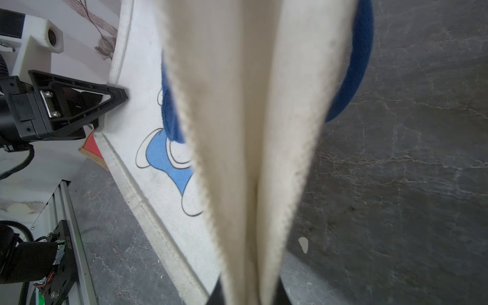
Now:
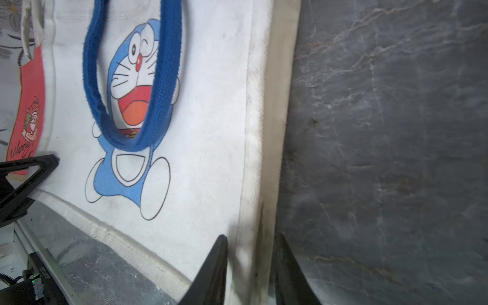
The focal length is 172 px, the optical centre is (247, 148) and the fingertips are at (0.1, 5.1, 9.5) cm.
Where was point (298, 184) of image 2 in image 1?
[331, 249]
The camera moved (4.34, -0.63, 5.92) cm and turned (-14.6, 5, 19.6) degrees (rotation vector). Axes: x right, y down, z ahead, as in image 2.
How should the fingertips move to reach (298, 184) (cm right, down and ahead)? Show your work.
Match in image 1: (331, 249)
Lens distortion: small
Without the rotation = (331, 249) rotated by (14.6, -5, -19.6) degrees = (325, 168)
Disparity in x = 325 − 298 = 27 px
Pixels from centre = 325 − 247 = 78 px
Depth = (focal length × move right − pixels from centre × move ahead) / disparity = (172 × 4.34 − 78 × 5.92) / 27 = (746.48 − 461.76) / 27 = 284.72 / 27 = 10.5 cm
Right of the camera = (x − centre x) × depth / focal length = (298 − 247) × 10.5 / 172 = 3.1 cm
Down from the camera = (y − centre y) × depth / focal length = (184 − 148) × 10.5 / 172 = 2.2 cm
Offset = (right, down, depth) − fingertips = (3.1, 2.2, 10.5) − (0.1, 5.1, 9.5) = (3.0, -2.9, 1.0) cm
If I closed now, would that point be between the fingertips? no
